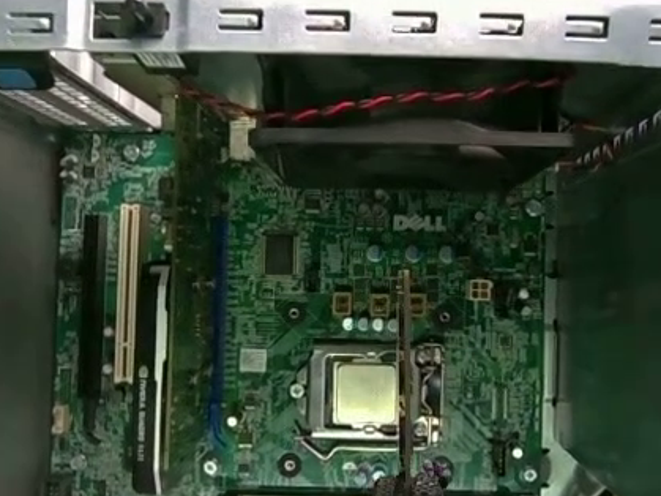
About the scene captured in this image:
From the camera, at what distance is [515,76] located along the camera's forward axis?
16.6 cm

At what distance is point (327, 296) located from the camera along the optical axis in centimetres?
31.4

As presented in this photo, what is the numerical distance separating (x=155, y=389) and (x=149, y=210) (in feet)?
0.329

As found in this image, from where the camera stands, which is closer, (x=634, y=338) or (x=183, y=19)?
(x=183, y=19)

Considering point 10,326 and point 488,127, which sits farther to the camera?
point 10,326

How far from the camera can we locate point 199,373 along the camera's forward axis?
28.0cm

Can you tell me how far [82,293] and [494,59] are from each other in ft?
0.777

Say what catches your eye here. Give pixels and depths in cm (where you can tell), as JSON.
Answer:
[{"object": "processor socket", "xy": [358, 392], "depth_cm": 30.5}, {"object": "stick", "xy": [404, 343]}]

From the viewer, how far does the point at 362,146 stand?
17.5 cm

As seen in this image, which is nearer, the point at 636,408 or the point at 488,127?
the point at 488,127

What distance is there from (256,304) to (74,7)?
0.589 feet

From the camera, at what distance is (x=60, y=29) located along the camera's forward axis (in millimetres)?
164

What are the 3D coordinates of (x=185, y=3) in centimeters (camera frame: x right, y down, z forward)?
(-3.7, -6.2, 16.2)

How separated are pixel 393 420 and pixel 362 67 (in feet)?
0.627

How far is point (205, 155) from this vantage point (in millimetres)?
285

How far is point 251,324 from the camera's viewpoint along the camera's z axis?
12.45 inches

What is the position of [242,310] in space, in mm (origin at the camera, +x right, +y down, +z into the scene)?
(-44, 31, 317)

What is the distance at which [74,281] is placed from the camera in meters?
0.321
